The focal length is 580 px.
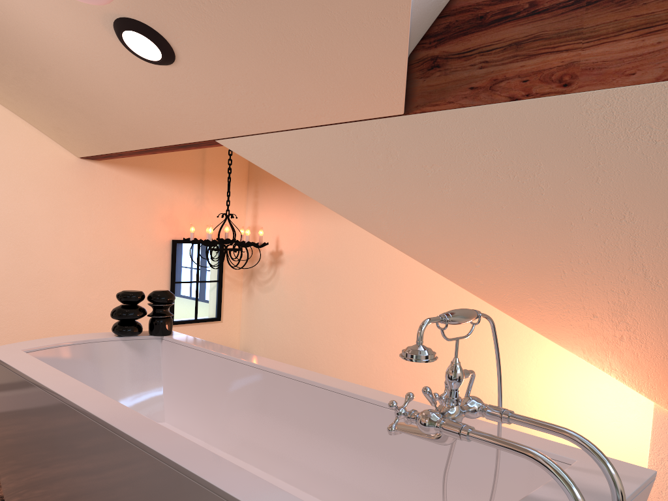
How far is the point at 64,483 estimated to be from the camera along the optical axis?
169 centimetres

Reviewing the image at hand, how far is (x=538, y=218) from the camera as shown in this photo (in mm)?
1848

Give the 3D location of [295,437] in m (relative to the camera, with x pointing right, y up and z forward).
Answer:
(-0.13, -0.57, 2.01)

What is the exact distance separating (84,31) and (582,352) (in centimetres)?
225

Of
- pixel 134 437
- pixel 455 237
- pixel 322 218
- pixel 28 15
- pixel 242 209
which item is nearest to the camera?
pixel 134 437

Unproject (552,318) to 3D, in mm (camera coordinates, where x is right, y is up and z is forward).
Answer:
(796, -162, 2109)

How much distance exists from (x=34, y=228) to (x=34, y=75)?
3.54 feet

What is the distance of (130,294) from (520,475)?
1.77 metres

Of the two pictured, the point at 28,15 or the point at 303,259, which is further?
the point at 303,259

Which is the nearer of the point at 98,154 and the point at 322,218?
the point at 98,154

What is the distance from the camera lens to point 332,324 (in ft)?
13.2

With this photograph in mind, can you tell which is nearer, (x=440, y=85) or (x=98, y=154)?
(x=440, y=85)

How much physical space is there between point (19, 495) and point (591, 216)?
210cm

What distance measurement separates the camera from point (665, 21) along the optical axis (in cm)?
138

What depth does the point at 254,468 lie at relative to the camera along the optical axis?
212 centimetres

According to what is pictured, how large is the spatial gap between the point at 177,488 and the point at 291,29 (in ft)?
4.35

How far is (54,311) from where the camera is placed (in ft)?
12.1

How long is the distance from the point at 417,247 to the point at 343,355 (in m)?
1.82

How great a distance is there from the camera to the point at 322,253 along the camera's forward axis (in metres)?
4.07

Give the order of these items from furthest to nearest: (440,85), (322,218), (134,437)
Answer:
(322,218)
(440,85)
(134,437)

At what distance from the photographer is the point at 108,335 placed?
2.56 m

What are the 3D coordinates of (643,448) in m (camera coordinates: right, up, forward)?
(1.43, -0.81, 2.67)

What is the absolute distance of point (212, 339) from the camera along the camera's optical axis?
4.57 metres
